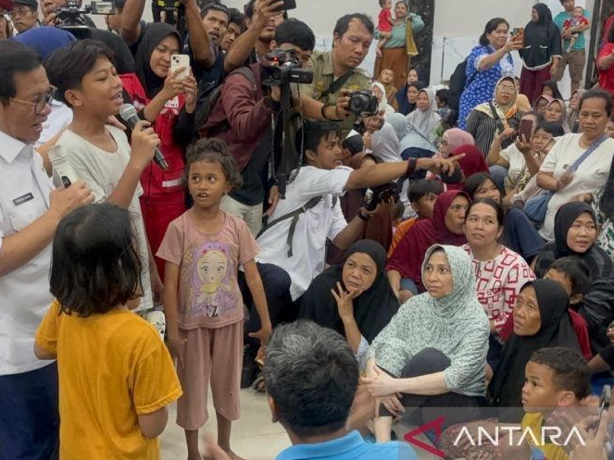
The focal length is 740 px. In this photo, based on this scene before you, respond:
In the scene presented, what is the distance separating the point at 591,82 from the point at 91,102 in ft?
31.4

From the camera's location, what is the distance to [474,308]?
2.97 m

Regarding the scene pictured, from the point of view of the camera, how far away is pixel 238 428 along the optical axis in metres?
2.99

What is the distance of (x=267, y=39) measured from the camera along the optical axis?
3.51 meters

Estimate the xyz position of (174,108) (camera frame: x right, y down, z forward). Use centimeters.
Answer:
(-56, -51, 312)

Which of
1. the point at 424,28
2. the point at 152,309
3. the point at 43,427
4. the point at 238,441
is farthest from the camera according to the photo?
the point at 424,28

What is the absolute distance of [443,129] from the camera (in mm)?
6462

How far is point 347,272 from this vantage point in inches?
129

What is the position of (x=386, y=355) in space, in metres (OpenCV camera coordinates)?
(0.32, 0.51, 3.00)

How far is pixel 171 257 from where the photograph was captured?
8.35ft

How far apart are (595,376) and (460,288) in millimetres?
722

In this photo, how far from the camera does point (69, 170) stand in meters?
1.92

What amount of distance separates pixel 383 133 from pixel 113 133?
9.96 ft

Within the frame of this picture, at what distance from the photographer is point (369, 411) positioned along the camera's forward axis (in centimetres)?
289

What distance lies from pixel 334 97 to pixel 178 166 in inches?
32.9

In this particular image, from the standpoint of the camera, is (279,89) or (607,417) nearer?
(607,417)

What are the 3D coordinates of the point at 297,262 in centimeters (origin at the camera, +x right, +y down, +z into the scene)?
(-4, 15, 347)

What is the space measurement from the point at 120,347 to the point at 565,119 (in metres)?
5.40

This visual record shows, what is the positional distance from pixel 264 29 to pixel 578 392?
199 cm

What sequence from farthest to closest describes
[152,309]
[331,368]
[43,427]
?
[152,309] > [43,427] > [331,368]

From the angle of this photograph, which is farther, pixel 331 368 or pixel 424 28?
pixel 424 28

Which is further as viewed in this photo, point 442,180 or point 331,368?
point 442,180

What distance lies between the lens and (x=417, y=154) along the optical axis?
18.6 feet
